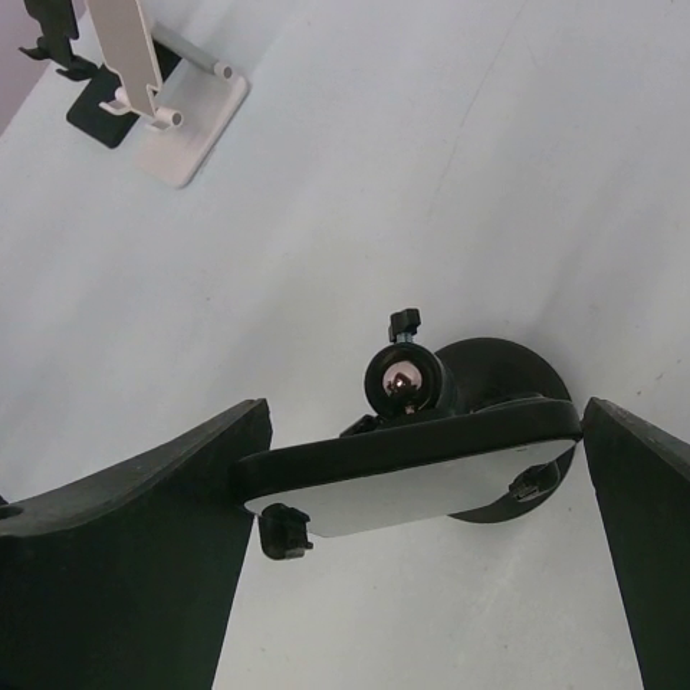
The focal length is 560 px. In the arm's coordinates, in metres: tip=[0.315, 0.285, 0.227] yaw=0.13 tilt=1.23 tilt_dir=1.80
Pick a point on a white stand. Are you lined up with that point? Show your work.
White stand: at (207, 89)
Where the gripper would land if lowered vertically: (522, 482)
Offset right in the picture ~ -0.246 m
Offset up in the picture ~ 0.333 m
Picture right, in the arm's axes = (cos(yaw), sin(yaw)) = (cos(0.13), sin(0.13)) = (0.992, 0.130)
Picture up, in the arm's axes = (-sin(yaw), cos(yaw)) = (-0.130, 0.992)
Move = offset right * picture right + offset up * picture up = -0.246 * (0.992, 0.130) + 0.333 * (-0.130, 0.992) = (-0.287, 0.298) m
Goal = tip + move = (0.315, 0.285) + (-0.287, 0.298) = (0.028, 0.583) m
Length of the move = sqrt((-0.287)**2 + 0.298**2) = 0.414 m
Lined up (within 0.02 m)? 0.414 >= 0.02, so no
